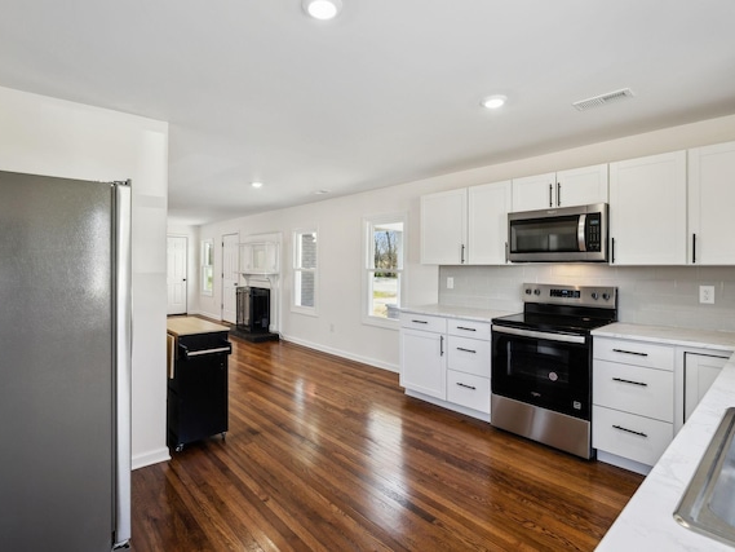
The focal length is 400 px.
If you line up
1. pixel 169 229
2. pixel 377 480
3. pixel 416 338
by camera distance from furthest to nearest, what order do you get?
pixel 169 229 → pixel 416 338 → pixel 377 480

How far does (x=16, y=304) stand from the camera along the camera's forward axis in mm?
1338

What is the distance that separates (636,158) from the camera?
9.39 ft

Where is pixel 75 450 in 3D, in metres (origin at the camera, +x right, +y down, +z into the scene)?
(-1.05, 0.63, 1.45)

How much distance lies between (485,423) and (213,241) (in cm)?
792

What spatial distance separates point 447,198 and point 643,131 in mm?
1616

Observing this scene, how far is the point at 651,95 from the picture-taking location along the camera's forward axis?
2291mm

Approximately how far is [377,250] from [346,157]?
5.98 ft

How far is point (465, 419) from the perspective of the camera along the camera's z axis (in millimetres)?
3466

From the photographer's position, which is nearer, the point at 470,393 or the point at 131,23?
the point at 131,23

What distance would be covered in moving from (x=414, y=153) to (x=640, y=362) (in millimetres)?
2324

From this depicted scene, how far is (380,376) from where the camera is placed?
476 cm

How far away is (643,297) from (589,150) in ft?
4.12

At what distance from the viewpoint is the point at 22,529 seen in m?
1.37

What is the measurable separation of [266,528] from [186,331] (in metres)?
1.49

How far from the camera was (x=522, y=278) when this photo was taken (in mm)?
3633

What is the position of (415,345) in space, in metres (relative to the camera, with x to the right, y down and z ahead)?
(0.47, 0.68, 3.87)

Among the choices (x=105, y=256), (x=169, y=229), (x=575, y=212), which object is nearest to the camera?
(x=105, y=256)

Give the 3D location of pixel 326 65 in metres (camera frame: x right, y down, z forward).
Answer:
(-0.21, -1.07, 2.02)

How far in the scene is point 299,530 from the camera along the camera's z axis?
2.03 metres

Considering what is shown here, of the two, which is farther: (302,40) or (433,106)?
(433,106)

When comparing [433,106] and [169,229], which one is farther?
[169,229]

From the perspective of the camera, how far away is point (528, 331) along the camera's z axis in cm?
297
